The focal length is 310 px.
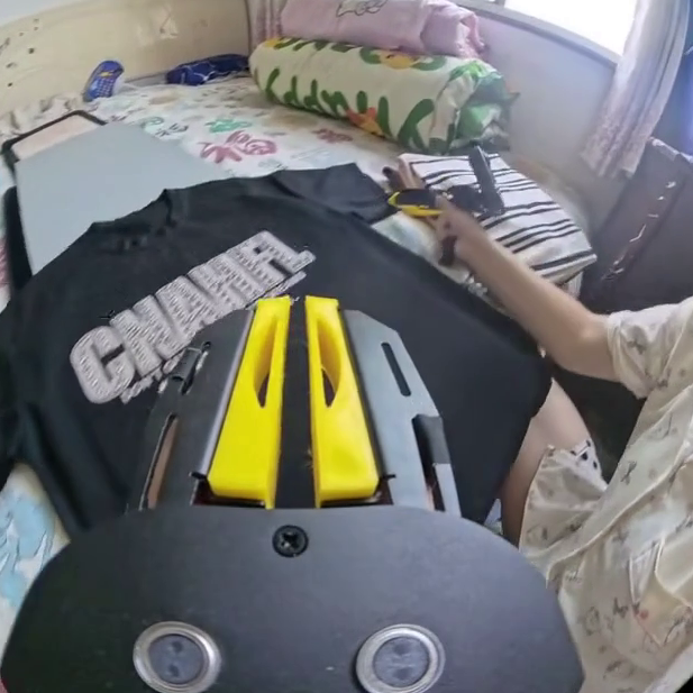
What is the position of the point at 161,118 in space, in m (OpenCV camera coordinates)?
(-0.910, -1.125, 1.113)

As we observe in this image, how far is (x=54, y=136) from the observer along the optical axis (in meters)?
0.95

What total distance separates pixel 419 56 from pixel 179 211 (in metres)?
1.19

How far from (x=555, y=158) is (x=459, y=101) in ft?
2.77

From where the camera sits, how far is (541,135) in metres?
1.32

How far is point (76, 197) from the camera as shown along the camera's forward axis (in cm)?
67.1

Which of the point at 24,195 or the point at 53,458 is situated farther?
the point at 24,195

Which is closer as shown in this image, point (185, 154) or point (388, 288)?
point (388, 288)

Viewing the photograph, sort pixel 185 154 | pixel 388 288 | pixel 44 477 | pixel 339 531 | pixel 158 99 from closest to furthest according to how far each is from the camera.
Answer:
pixel 339 531 → pixel 44 477 → pixel 388 288 → pixel 185 154 → pixel 158 99

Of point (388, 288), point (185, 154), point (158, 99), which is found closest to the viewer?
point (388, 288)

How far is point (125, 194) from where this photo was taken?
2.307 feet

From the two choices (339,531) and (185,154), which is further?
(185,154)

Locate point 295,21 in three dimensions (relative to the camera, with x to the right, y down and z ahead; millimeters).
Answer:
(-211, -1795, 1131)

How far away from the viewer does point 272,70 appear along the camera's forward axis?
4.063 feet

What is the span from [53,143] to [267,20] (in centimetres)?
201.2

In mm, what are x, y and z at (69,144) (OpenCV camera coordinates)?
(-1321, -931, 903)

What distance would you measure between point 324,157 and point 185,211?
0.57 meters

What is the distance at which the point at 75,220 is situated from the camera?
610 mm

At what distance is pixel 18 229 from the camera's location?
1.824 feet

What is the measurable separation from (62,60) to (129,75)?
60.1cm

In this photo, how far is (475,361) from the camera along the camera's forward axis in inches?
22.40

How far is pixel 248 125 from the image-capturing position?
112.0 centimetres

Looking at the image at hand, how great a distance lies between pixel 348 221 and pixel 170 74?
239.8 centimetres
